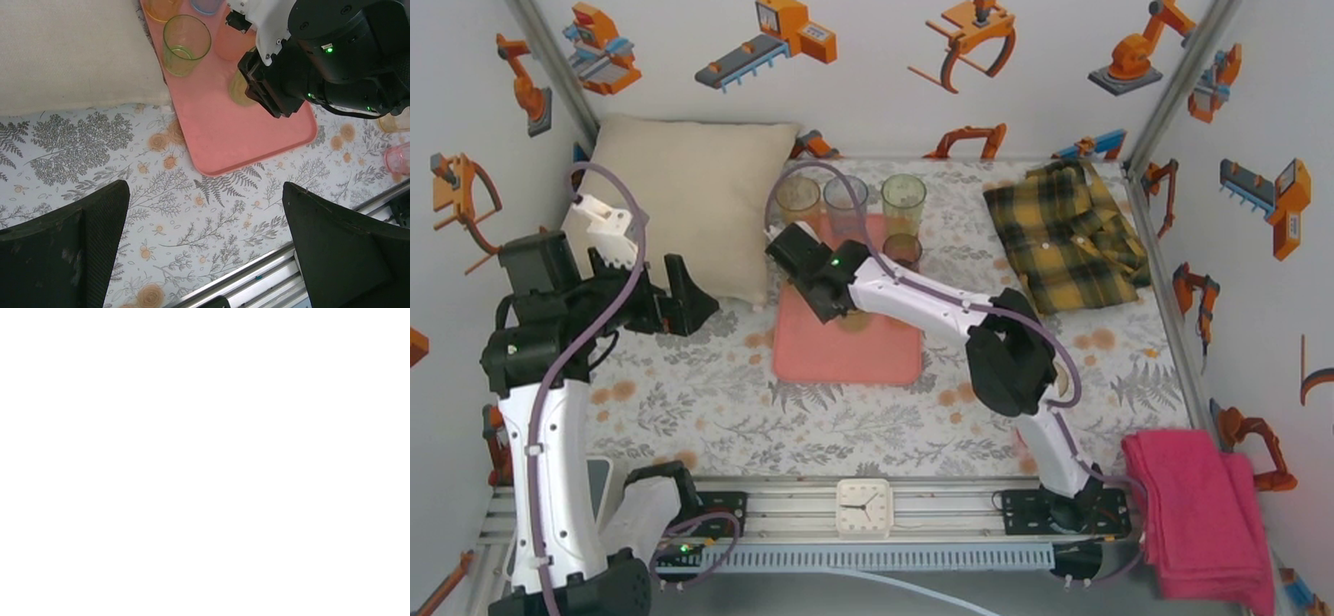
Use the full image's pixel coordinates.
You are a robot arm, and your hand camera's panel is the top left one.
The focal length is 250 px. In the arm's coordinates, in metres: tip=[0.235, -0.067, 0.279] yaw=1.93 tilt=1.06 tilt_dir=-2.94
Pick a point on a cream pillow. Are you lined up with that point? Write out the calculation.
Cream pillow: pixel (65, 52)
Where the gripper would land if lowered vertically: (160, 193)
Gap right in the image ≈ -0.125 m
Gap up in the image ≈ 0.153 m
Image right, in the arm's axes = (cos(yaw), sin(yaw)) = (cos(1.93), sin(1.93)) = (-0.352, 0.936)
Image up, in the arm's axes = (-sin(yaw), cos(yaw)) = (-0.936, -0.352)
Move = gap right × image right + gap up × image up = -0.125 × (-0.352, 0.936) + 0.153 × (-0.936, -0.352) = (-0.099, -0.171) m
Target = tip + move = (0.235, -0.067) + (-0.099, -0.171) = (0.136, -0.238) m
Distance to move = √((-0.099)² + (-0.171)²) = 0.198 m
Lined up (within 0.02 m)? 0.198 ≥ 0.02, so no
